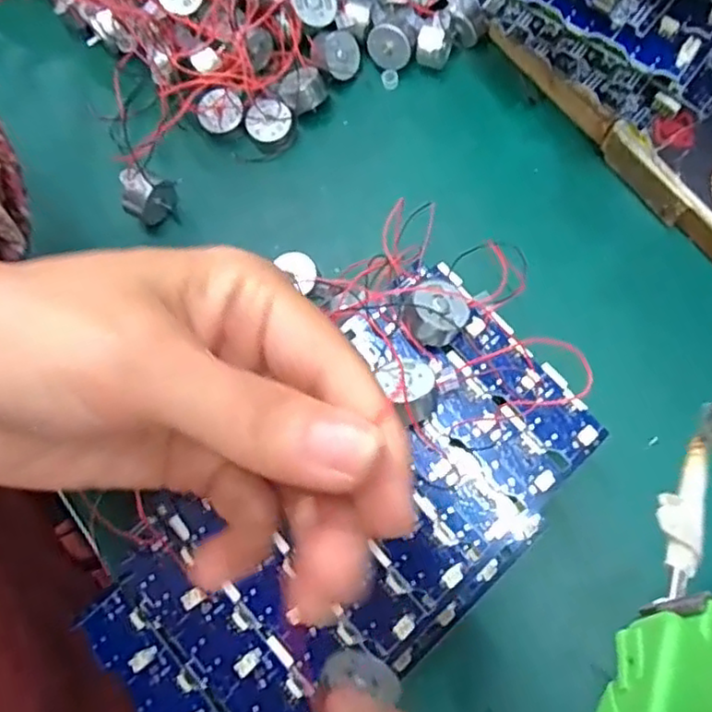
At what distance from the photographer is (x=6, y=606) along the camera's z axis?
253mm

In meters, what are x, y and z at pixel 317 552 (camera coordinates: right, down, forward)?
(-0.007, 0.041, 0.143)

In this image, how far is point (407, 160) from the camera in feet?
1.103

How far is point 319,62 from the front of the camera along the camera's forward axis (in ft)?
1.098

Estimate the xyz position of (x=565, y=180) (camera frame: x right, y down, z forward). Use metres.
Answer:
(0.108, -0.090, 0.320)

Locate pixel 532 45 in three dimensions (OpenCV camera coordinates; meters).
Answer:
(0.088, -0.155, 0.309)

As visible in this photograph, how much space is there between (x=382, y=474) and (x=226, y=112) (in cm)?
25.7

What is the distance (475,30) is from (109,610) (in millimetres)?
319

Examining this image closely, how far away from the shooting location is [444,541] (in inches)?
9.77

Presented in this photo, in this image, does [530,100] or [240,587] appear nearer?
[240,587]

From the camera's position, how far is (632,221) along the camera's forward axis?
0.310m

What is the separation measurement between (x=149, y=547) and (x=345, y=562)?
5.62 inches

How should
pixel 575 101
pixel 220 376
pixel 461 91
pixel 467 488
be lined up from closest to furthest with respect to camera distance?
1. pixel 220 376
2. pixel 467 488
3. pixel 575 101
4. pixel 461 91

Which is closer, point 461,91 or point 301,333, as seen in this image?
point 301,333

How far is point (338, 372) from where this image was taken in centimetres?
15.7

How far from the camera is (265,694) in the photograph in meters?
0.247

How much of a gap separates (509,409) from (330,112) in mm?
191

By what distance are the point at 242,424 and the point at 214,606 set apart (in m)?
0.138

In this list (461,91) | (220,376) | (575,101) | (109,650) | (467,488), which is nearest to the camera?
(220,376)

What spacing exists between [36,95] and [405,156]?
0.205m

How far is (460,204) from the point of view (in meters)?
0.329

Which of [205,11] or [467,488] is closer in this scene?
[467,488]

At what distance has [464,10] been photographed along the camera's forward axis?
1.077 feet
